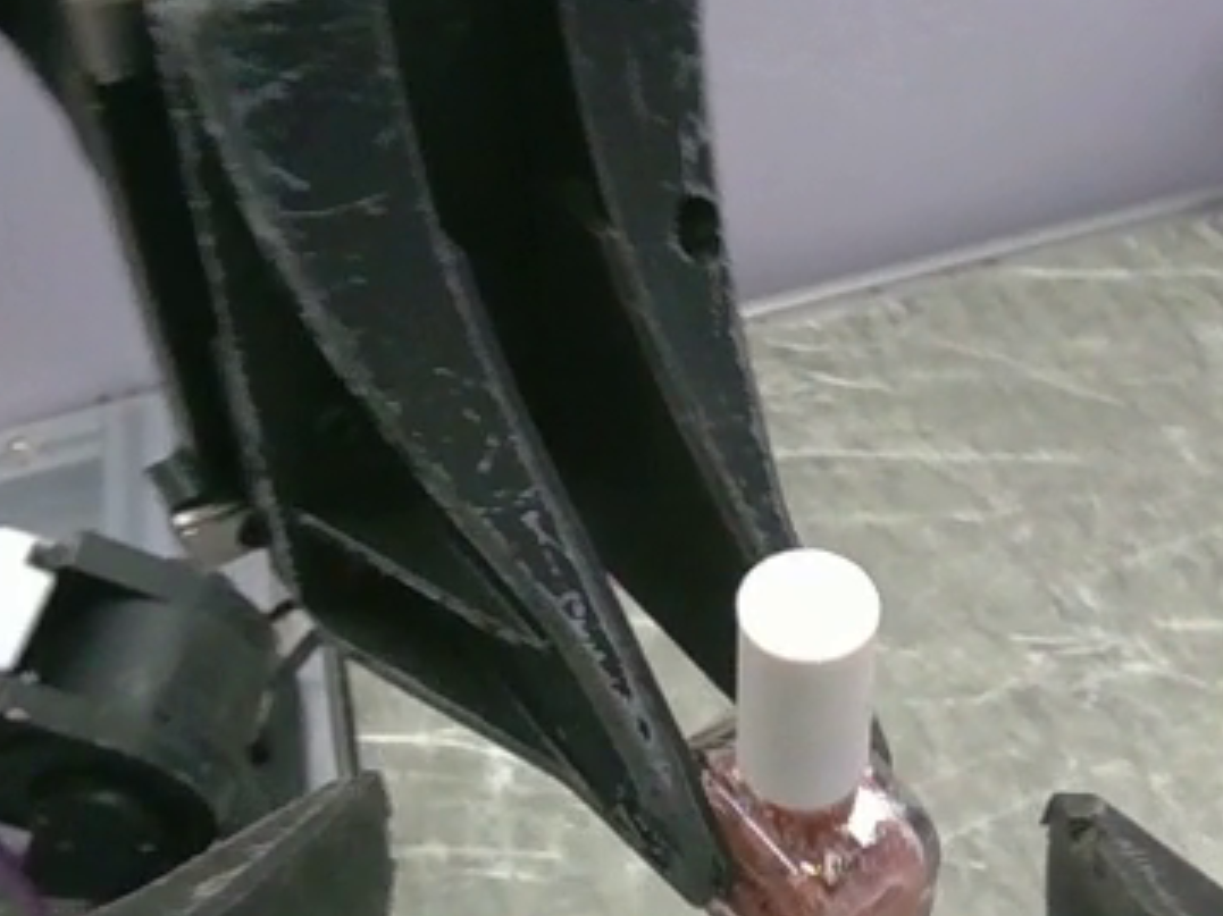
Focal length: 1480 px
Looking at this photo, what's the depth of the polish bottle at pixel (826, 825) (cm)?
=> About 18.5 centimetres.
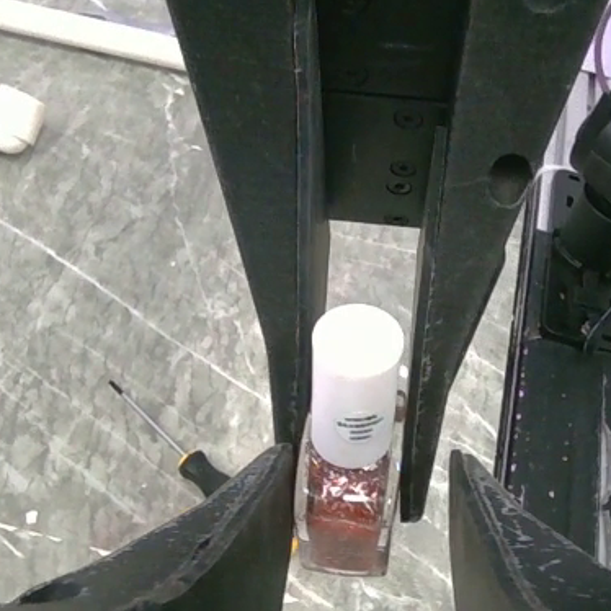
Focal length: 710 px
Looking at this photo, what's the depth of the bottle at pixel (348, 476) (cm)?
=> About 13.7 centimetres.
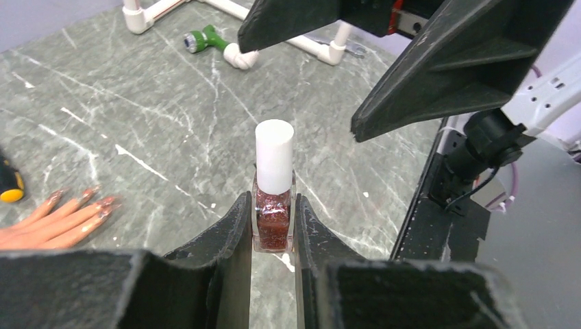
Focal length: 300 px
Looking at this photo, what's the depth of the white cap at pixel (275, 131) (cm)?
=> About 11.6 centimetres.
